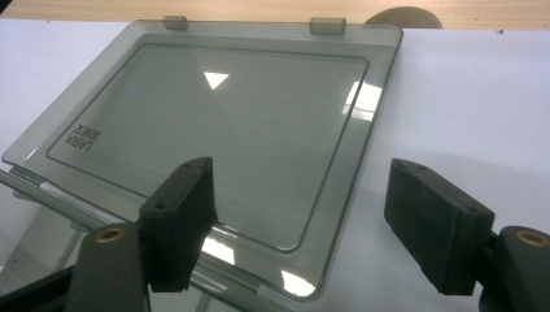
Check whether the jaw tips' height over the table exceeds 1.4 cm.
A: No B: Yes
B
